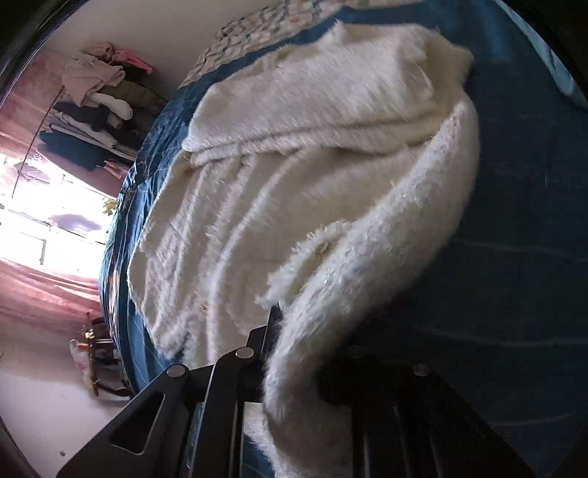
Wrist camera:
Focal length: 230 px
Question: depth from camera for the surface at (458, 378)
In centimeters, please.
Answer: 7.9cm

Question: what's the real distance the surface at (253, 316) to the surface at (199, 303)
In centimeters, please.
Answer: 9.0cm

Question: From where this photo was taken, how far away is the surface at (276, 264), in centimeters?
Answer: 16.2cm

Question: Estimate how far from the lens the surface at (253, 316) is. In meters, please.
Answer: 0.167m

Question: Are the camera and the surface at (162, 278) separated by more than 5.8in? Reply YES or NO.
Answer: YES

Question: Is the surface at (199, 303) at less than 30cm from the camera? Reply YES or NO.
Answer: YES

